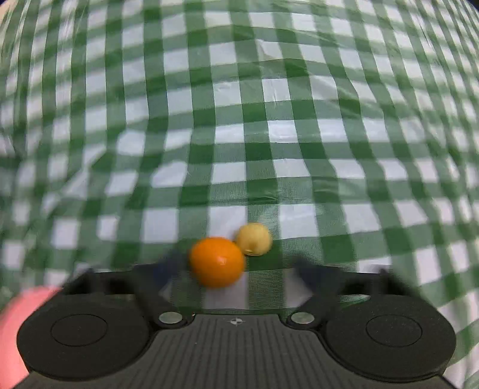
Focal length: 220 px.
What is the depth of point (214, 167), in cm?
22.3
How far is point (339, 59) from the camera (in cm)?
23.8
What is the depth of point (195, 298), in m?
0.153
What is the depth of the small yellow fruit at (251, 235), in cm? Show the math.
Physical size ≈ 2.7 cm
Edge pixels: (243, 225), (265, 253)
Size in pixels = sqrt((265 - 243)^2 + (253 - 225)^2) = 36 px
Depth = focal length * physical size / size in pixels = 220 * 2.7 / 36 = 16.5 cm
